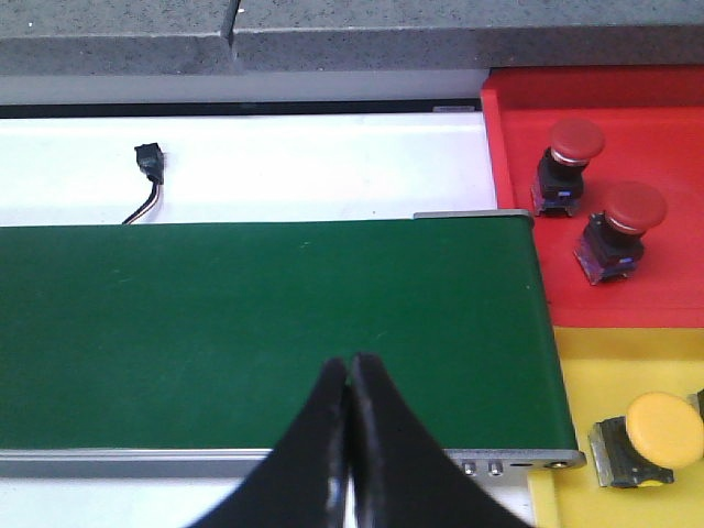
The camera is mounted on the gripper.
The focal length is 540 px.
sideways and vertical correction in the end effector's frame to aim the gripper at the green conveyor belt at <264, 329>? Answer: Left 5.4 centimetres, then down 8.6 centimetres.
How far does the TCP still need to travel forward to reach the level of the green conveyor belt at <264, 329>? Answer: 18.8 centimetres.
